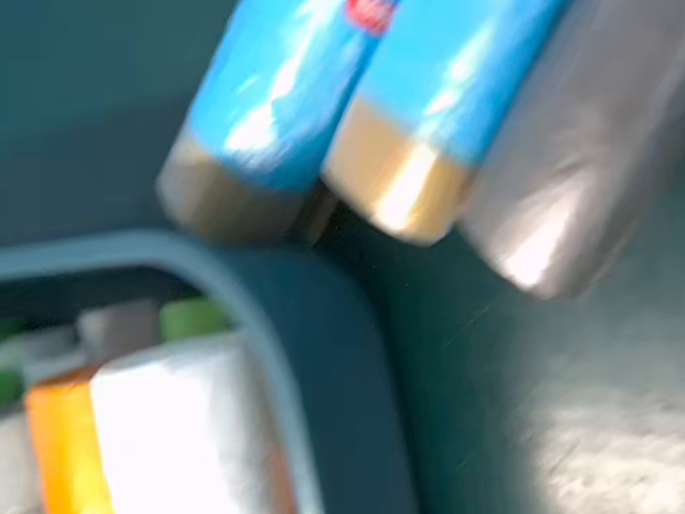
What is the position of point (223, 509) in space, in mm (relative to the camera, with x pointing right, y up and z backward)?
(-29, -62, -188)

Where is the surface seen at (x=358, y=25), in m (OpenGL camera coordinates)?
(0.007, 0.065, -0.202)

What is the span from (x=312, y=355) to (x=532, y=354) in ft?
0.245

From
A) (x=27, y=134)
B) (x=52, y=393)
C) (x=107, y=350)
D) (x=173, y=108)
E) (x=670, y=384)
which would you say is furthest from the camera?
(x=27, y=134)

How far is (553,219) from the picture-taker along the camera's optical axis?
16.4 centimetres

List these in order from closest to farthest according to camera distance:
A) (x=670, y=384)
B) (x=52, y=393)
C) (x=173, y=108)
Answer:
(x=670, y=384) < (x=52, y=393) < (x=173, y=108)

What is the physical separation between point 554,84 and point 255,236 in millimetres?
116

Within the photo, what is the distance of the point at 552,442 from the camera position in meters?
0.215

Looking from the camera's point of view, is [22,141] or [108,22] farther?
[22,141]

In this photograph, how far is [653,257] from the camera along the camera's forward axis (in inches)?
7.36

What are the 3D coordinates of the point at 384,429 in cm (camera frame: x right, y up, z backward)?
(1.6, -5.2, -22.1)

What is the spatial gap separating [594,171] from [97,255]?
0.145 meters

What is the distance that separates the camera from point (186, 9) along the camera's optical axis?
0.927ft

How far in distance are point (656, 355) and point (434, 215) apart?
0.261 ft

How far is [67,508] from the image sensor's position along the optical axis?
227 millimetres

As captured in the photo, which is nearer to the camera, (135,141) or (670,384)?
(670,384)

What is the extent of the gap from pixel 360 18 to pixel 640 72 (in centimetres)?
8.6

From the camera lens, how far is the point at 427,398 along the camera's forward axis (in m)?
0.241

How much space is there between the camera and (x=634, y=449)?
198mm

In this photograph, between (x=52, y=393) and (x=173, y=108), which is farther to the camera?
(x=173, y=108)

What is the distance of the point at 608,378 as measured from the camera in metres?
0.200

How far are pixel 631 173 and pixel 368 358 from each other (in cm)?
10.4

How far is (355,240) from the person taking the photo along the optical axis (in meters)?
0.251
